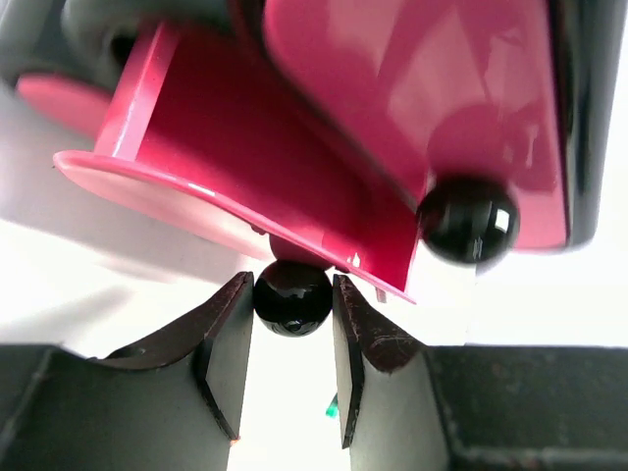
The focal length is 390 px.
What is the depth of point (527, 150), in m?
0.10
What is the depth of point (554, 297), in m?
0.74
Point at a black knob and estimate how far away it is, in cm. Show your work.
Location: (290, 291)
Edge pixels: (292, 262), (292, 336)
Apparent span = 336 - 262 = 74 px
Actual span ≈ 2.7 cm
Depth = focal length · actual span / apparent span = 390 · 2.7 / 74 = 14.2 cm
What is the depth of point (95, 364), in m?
0.04
